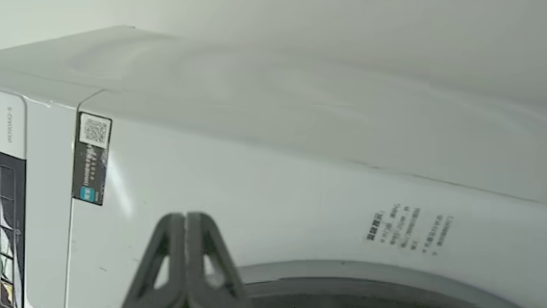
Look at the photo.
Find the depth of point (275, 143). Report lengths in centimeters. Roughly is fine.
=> 32 cm.
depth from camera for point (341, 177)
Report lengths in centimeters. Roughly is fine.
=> 32 cm.
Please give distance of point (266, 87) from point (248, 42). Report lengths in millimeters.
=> 406 mm.
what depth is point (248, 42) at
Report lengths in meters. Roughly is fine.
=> 0.88 m.
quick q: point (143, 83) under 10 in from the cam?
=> No.
